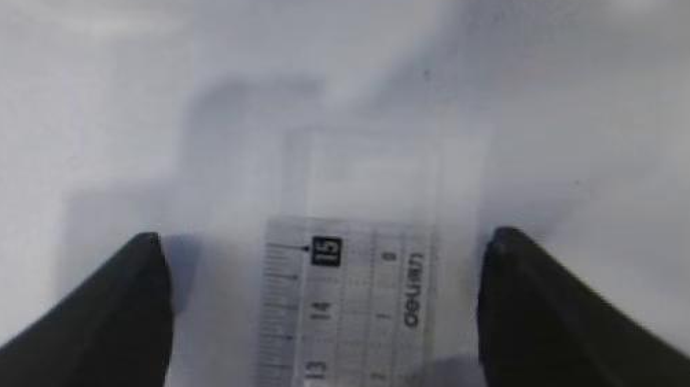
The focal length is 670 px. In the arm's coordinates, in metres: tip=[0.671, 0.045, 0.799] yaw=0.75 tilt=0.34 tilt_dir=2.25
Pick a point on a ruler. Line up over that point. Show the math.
Ruler: pixel (347, 327)
Going straight down, the gripper lands at: (320, 240)
Offset right in the image ≈ 0.005 m
Offset up in the image ≈ -0.017 m
Image right, in the arm's axes = (cos(yaw), sin(yaw)) = (cos(0.75), sin(0.75)) = (0.732, 0.682)
Image up, in the arm's axes = (-sin(yaw), cos(yaw)) = (-0.682, 0.732)
Move = offset right × image right + offset up × image up = 0.005 × (0.732, 0.682) + (-0.017) × (-0.682, 0.732) = (0.015, -0.009) m
Goal = tip + move = (0.671, 0.045) + (0.015, -0.009) = (0.686, 0.036) m
Length of the move = √(0.015² + (-0.009)²) = 0.017 m
Lined up before moving (within 0.02 m)? 0.017 < 0.02, so yes
